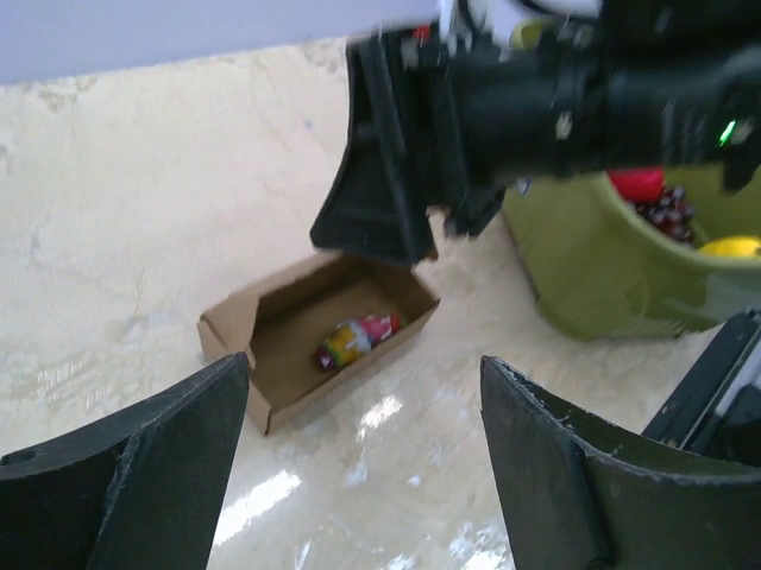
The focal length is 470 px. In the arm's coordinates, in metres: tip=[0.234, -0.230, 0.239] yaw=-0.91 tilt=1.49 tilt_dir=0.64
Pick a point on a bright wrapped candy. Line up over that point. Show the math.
Bright wrapped candy: at (357, 340)
Where the gripper would land: (301, 515)
Offset right in the image ≈ 0.030 m
Offset up in the image ≈ 0.130 m
Image right, in the arm's axes = (cos(yaw), sin(yaw)) = (cos(-0.91), sin(-0.91)) = (0.614, -0.790)
Image up, in the arm's axes = (-sin(yaw), cos(yaw)) = (0.790, 0.614)
Move = offset right × image right + offset up × image up = 0.030 × (0.614, -0.790) + 0.130 × (0.790, 0.614) = (0.121, 0.056) m
New position = tip + move = (0.234, -0.230) + (0.121, 0.056) = (0.355, -0.174) m
Length of the move = √(0.121² + 0.056²) = 0.133 m
Lined up before moving (within 0.02 m)? 0.133 ≥ 0.02, so no
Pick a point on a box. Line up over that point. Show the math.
Box: at (280, 330)
Where the gripper would land: (301, 515)
Offset right in the image ≈ -0.035 m
Offset up in the image ≈ 0.151 m
Image right, in the arm's axes = (cos(yaw), sin(yaw)) = (cos(-0.91), sin(-0.91)) = (0.614, -0.790)
Image up, in the arm's axes = (-sin(yaw), cos(yaw)) = (0.790, 0.614)
Move = offset right × image right + offset up × image up = -0.035 × (0.614, -0.790) + 0.151 × (0.790, 0.614) = (0.098, 0.120) m
New position = tip + move = (0.234, -0.230) + (0.098, 0.120) = (0.332, -0.110) m
Length of the move = √(0.098² + 0.120²) = 0.155 m
Lined up before moving (within 0.02 m)? 0.155 ≥ 0.02, so no
